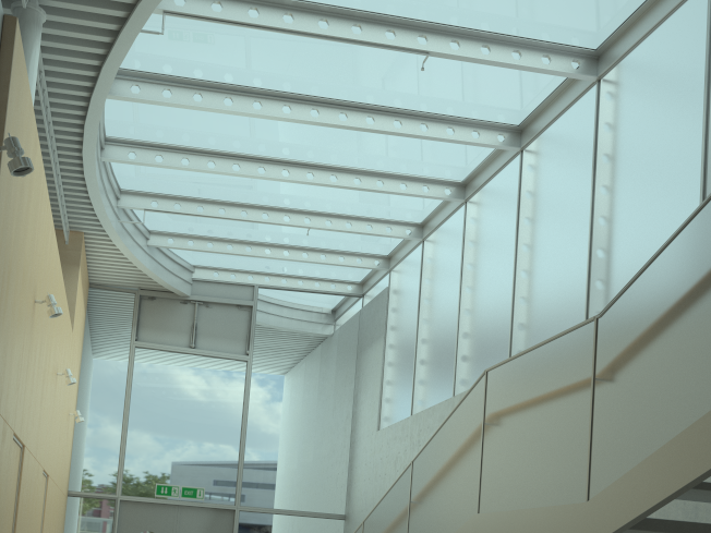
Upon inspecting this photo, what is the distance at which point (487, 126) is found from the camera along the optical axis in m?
10.8

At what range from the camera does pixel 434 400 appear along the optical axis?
40.4ft

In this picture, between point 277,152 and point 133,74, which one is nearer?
point 133,74

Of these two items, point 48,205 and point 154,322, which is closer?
point 48,205

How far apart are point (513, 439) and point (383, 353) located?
30.9 feet

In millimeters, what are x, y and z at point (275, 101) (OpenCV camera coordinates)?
(-821, -1629, 10237)

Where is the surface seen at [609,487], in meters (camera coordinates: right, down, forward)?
(1.27, 1.09, 4.49)

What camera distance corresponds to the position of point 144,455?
50.5 ft

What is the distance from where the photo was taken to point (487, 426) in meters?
6.22

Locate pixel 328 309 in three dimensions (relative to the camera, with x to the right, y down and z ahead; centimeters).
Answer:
(-48, 78, 1696)

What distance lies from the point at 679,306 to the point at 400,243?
1066cm

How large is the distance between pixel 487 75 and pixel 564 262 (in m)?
1.98

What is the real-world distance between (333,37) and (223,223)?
6059 mm

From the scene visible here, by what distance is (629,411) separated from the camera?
177 inches

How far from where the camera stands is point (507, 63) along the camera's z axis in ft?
29.6

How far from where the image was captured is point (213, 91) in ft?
33.1

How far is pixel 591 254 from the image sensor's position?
8.70 m

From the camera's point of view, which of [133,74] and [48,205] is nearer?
[48,205]

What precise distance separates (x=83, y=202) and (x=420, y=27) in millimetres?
5300

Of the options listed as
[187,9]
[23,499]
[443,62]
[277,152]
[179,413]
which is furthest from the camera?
[179,413]

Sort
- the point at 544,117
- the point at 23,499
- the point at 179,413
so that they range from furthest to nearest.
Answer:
the point at 179,413 → the point at 544,117 → the point at 23,499

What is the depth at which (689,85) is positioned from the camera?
7653 mm

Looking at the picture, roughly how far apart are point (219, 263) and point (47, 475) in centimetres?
638
